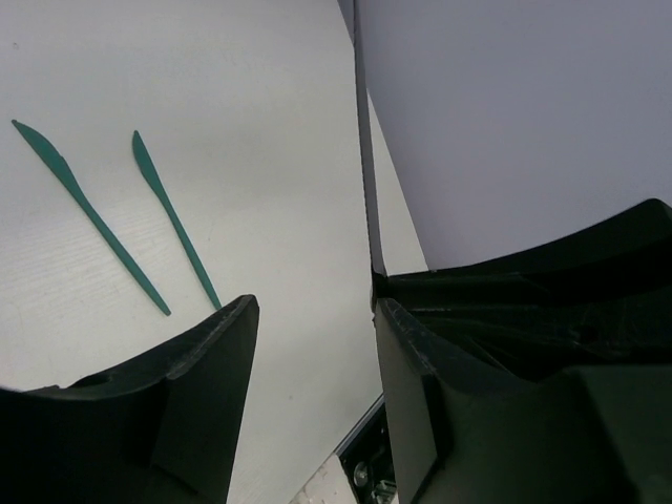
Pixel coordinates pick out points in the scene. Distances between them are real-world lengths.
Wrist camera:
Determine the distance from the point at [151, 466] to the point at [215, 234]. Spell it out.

fourteen inches

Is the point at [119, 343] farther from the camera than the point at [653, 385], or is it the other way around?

the point at [119, 343]

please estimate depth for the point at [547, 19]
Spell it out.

twenty-one inches

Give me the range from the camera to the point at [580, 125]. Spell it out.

twenty-two inches

